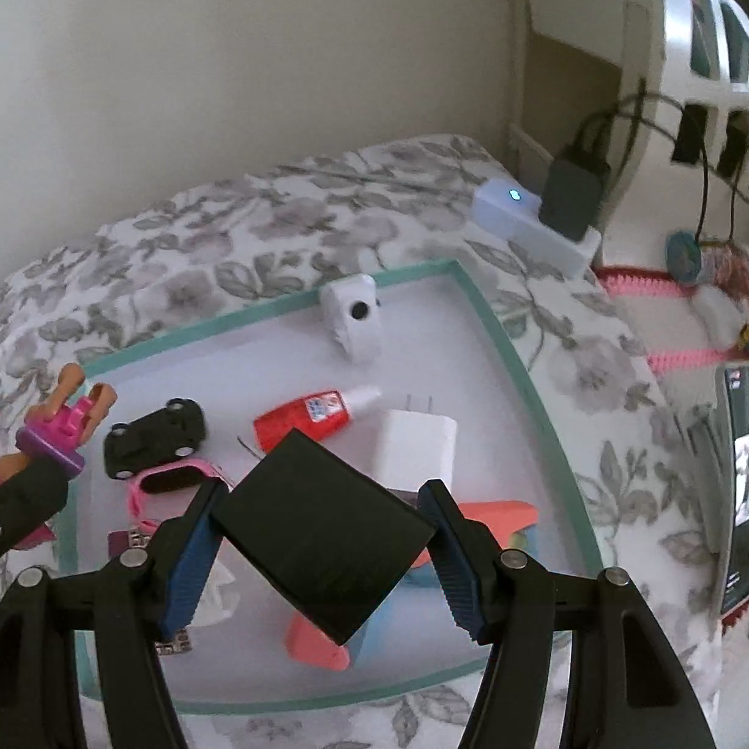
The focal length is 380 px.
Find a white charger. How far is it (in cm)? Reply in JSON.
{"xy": [416, 443], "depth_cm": 17.7}
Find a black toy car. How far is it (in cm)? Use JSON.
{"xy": [171, 432], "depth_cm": 20.6}
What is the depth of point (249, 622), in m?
0.17
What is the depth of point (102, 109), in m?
0.31
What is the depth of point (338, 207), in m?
0.32
